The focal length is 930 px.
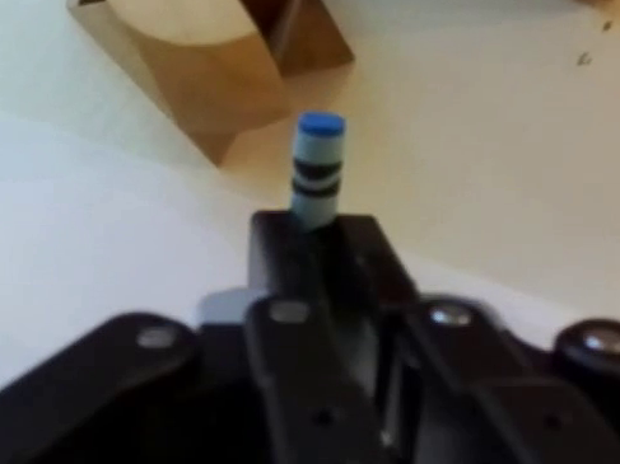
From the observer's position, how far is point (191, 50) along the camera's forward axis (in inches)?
7.29

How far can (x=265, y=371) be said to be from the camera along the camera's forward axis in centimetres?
11.1

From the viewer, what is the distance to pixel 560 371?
0.415ft

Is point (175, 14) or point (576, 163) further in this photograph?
point (576, 163)

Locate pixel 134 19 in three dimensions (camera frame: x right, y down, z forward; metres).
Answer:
(-0.036, -0.044, 0.187)

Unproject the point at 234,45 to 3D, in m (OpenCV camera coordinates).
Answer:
(-0.015, -0.037, 0.185)

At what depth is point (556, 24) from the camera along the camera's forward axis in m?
0.224

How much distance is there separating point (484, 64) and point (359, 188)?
41 mm

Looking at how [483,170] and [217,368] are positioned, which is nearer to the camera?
[217,368]

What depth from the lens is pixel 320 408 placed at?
0.102 m

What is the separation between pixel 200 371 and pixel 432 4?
0.136 m

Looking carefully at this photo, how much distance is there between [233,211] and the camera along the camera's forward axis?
0.725 feet

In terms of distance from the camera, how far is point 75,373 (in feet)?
0.361

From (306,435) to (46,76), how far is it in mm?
166

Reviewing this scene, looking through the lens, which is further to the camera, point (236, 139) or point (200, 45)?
point (236, 139)

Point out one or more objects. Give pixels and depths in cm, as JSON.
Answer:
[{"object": "blue crayon", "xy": [317, 176], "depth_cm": 15.8}]

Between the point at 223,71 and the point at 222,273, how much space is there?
2.04 inches

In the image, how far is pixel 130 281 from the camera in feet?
0.720
